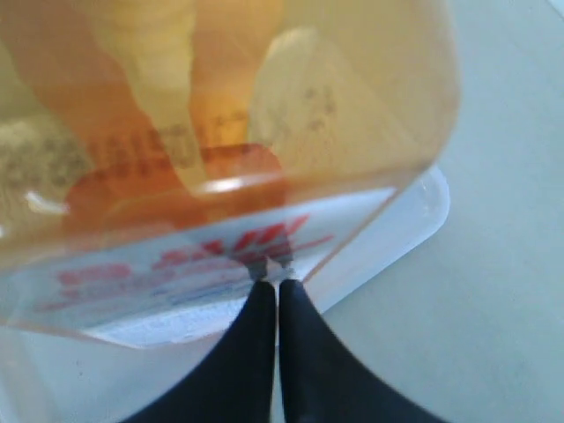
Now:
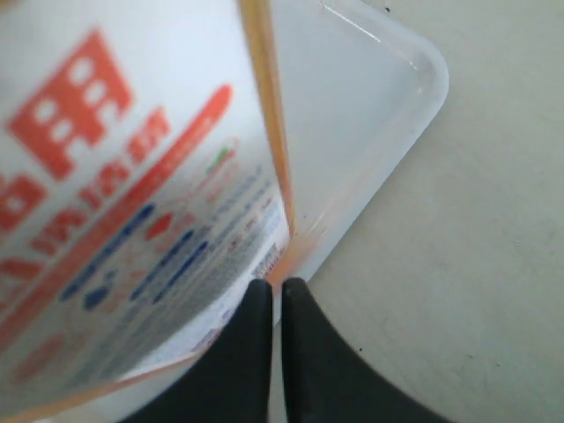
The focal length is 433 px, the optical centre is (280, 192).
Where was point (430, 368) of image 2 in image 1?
out of view
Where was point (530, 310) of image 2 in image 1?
out of view
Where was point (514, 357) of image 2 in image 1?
out of view
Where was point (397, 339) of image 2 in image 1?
out of view
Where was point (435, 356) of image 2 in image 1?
out of view
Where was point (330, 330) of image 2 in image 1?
on the gripper
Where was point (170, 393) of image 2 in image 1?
on the gripper
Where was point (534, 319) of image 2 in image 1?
out of view
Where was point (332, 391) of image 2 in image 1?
on the gripper
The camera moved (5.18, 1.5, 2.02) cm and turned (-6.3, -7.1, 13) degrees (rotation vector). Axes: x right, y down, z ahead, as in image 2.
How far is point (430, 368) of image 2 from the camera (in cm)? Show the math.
In image 1: out of view, so can't triangulate
Estimated depth ≈ 18.4 cm
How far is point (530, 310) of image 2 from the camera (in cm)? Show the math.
In image 1: out of view, so can't triangulate
Estimated depth ≈ 18.8 cm
